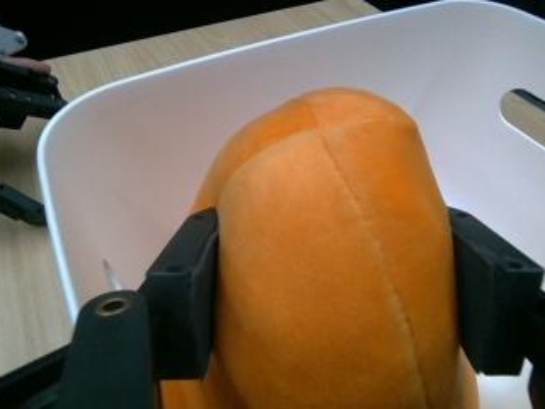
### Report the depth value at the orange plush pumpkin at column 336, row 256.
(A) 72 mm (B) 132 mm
(A) 72 mm

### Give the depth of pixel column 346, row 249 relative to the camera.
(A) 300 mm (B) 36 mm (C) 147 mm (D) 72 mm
(D) 72 mm

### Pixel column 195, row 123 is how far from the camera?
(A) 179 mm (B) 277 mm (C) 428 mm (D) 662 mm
(A) 179 mm

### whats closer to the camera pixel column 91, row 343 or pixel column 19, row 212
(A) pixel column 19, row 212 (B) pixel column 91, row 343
(B) pixel column 91, row 343

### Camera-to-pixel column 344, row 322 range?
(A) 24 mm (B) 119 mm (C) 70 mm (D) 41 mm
(C) 70 mm

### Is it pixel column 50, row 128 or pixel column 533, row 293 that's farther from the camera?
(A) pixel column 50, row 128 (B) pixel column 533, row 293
(A) pixel column 50, row 128

